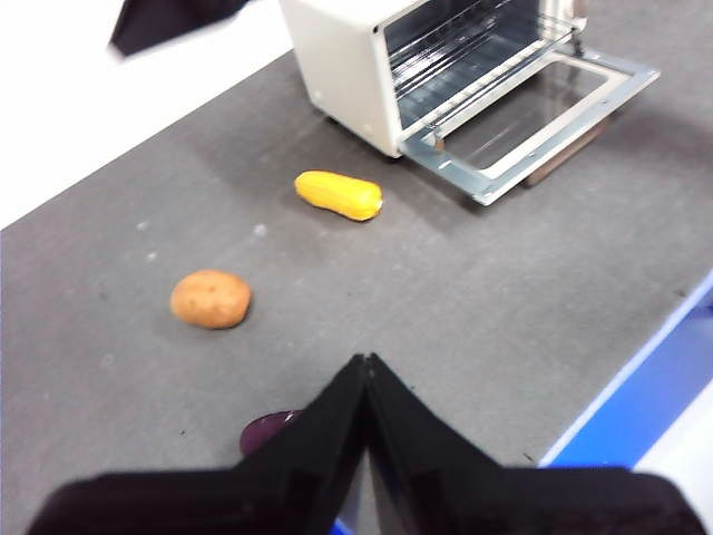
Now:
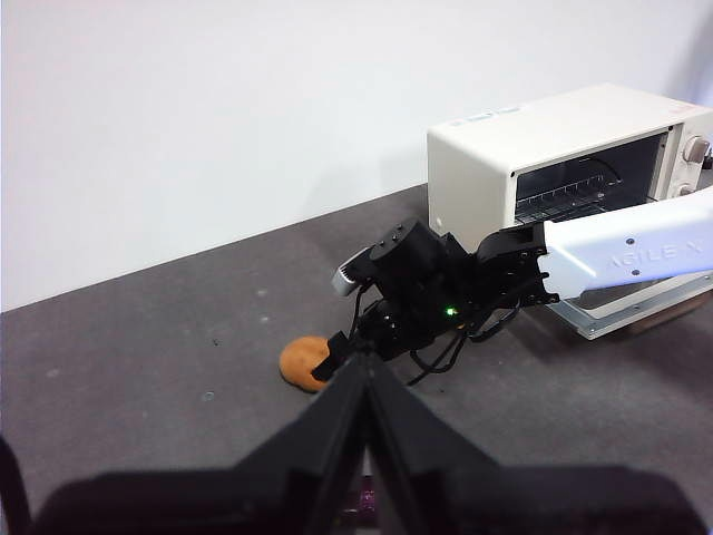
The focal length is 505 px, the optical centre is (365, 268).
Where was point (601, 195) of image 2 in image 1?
[491, 20]
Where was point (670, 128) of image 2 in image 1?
out of view
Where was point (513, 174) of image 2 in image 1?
[376, 29]
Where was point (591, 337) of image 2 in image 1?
[487, 202]
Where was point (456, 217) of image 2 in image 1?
[334, 89]
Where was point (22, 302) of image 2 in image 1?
out of view
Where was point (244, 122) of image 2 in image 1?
[52, 23]
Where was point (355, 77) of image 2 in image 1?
out of view
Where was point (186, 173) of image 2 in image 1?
[7, 105]
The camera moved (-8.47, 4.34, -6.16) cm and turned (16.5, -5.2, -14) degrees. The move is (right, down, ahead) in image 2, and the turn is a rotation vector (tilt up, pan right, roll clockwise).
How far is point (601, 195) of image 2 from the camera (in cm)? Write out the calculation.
In image 1: (491, 20)
Lens distortion: small
With the camera's turn undone = (491, 20) rotated by (-16.5, 5.2, 14) degrees = (565, 216)
Shift in x = 565 - 601 = -36 px
Pixels from centre = 565 - 365 = 200 px
Depth = (focal length · move right - pixels from centre · move ahead) / shift = (505 · (-8.47) - 200 · (-6.16)) / (-36) = (-4277.35 - (-1232)) / (-36) = -3045.35 / (-36) = 84.6 cm
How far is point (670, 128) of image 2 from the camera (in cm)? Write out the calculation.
In image 1: out of view, so can't triangulate
Depth by eye ≈ 69.3 cm
